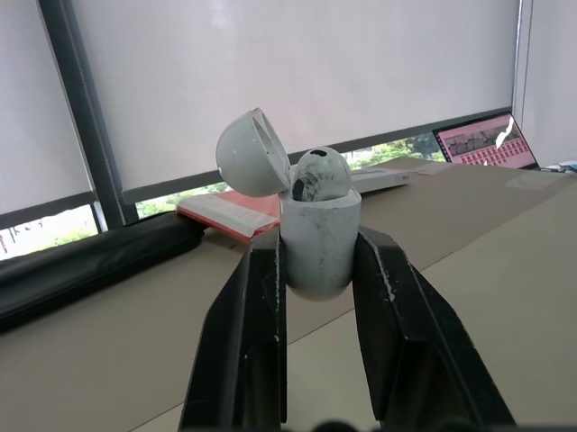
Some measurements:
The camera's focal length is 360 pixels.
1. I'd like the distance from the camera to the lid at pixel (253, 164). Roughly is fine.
3in
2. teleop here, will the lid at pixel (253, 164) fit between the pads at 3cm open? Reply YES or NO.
YES
